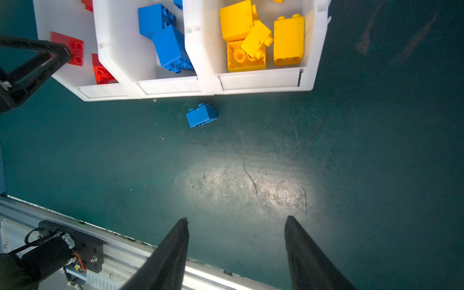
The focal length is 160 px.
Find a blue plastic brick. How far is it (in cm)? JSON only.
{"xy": [200, 116], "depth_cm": 22.5}
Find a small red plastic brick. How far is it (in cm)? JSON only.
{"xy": [75, 44], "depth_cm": 21.5}
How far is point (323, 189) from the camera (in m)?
0.221
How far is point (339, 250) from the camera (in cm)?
22.3
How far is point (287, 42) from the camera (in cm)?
18.3
